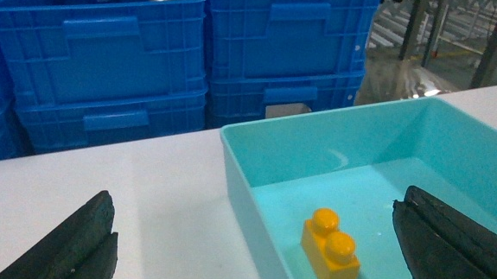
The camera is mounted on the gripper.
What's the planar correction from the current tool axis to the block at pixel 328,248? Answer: right by 8.3 cm; down by 19.2 cm
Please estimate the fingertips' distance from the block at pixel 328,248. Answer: 24.9 cm
